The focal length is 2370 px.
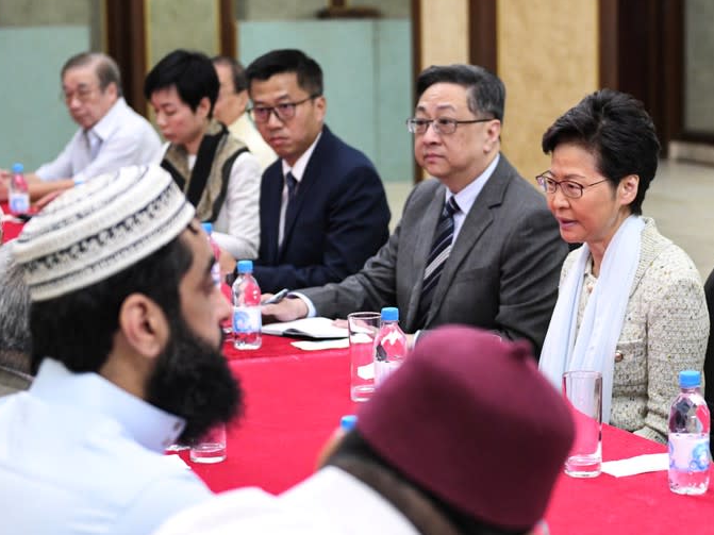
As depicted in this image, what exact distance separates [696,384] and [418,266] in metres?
2.91

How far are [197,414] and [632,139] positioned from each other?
3.07m

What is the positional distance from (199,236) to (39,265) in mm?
257

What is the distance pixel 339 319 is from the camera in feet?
23.7

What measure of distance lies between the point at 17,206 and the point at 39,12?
9.28 m

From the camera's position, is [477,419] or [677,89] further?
[677,89]

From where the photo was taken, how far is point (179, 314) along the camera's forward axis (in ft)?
9.43

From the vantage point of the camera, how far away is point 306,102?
8.94 metres

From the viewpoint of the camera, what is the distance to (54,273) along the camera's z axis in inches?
109

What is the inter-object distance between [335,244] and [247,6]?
1223 cm

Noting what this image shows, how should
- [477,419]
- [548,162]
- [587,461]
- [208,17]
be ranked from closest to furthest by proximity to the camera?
[477,419] → [587,461] → [548,162] → [208,17]

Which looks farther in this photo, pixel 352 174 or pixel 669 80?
pixel 669 80

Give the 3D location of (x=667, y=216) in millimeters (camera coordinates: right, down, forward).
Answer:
(2188, -360, 16692)

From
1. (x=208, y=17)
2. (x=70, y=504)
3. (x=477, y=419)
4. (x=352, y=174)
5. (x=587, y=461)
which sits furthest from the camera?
(x=208, y=17)

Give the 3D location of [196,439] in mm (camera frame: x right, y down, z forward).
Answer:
(-205, 219, 3014)

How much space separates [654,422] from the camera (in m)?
5.34

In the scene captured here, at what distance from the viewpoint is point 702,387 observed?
568 cm

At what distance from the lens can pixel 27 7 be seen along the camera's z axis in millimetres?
20207

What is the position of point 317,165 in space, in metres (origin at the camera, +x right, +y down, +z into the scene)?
(-0.15, -0.38, 8.78)

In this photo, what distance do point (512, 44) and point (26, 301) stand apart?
8.25m

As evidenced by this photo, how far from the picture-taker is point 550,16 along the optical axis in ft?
38.2

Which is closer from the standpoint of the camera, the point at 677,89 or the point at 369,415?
the point at 369,415

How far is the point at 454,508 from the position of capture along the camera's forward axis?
1.67m
